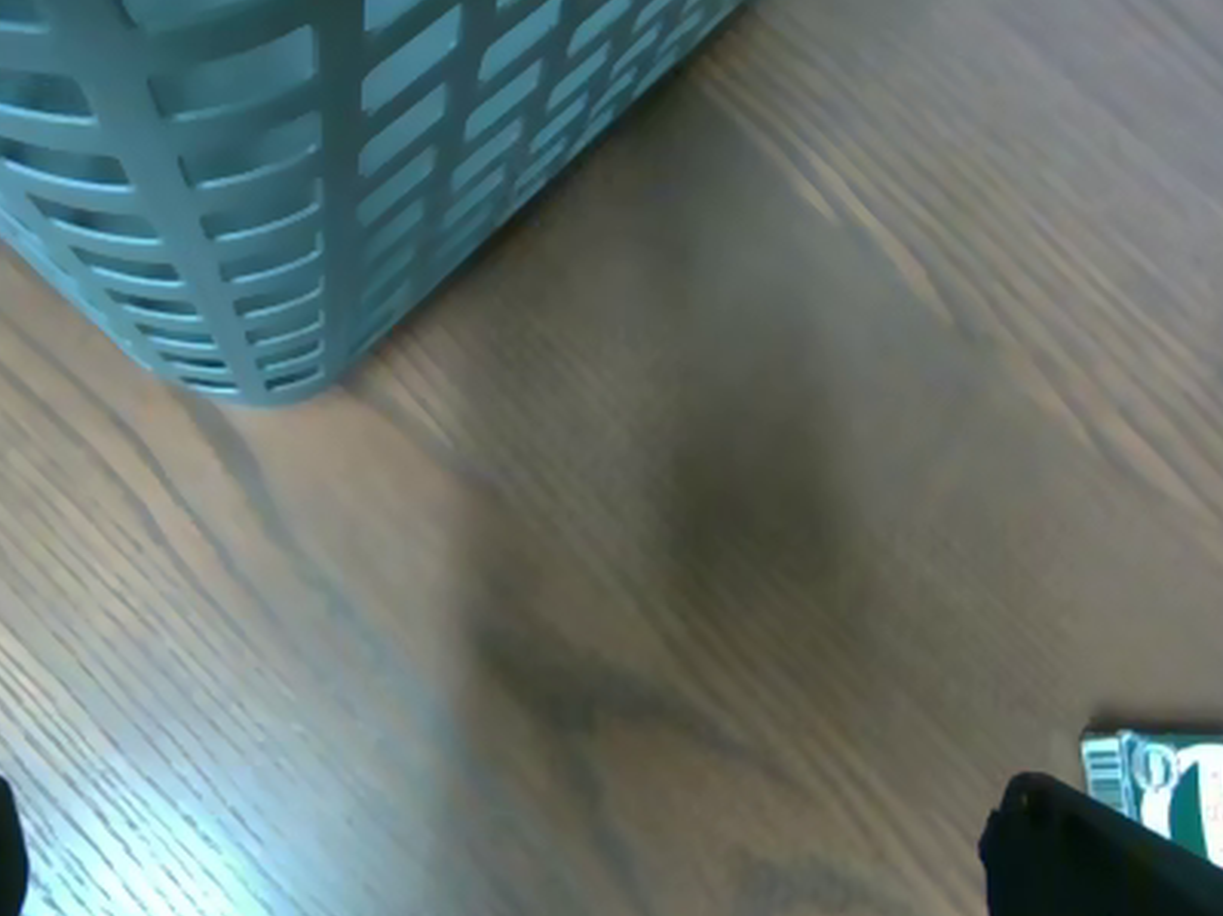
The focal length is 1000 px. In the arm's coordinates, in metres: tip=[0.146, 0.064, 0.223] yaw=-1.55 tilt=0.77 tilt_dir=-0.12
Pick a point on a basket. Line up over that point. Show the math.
Basket: at (240, 117)
Going straight down, the gripper lands at: (396, 811)
Error right in the image ≈ -0.037 m
Error up in the image ≈ 0.106 m
Image right, in the arm's axes = (cos(yaw), sin(yaw)) = (cos(-1.55), sin(-1.55)) = (0.021, -1.000)
Image up, in the arm's axes = (-sin(yaw), cos(yaw)) = (1.000, 0.021)
Move = error right × image right + error up × image up = -0.037 × (0.021, -1.000) + 0.106 × (1.000, 0.021) = (0.105, 0.039) m
Target = tip + move = (0.146, 0.064) + (0.105, 0.039) = (0.251, 0.103) m
Distance to move = √(0.105² + 0.039²) = 0.112 m
Lined up to begin with (within 0.02 m)? 0.112 ≥ 0.02, so no
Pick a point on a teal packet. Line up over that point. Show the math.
Teal packet: at (1209, 788)
Going straight down, the gripper lands at: (396, 811)
Error right in the image ≈ 0.267 m
Error up in the image ≈ 0.007 m
Image right, in the arm's axes = (cos(yaw), sin(yaw)) = (cos(-1.55), sin(-1.55)) = (0.021, -1.000)
Image up, in the arm's axes = (-sin(yaw), cos(yaw)) = (1.000, 0.021)
Move = error right × image right + error up × image up = 0.267 × (0.021, -1.000) + 0.007 × (1.000, 0.021) = (0.013, -0.267) m
Target = tip + move = (0.146, 0.064) + (0.013, -0.267) = (0.159, -0.203) m
Distance to move = √(0.013² + (-0.267)²) = 0.267 m
Lined up to begin with (within 0.02 m)? 0.267 ≥ 0.02, so no
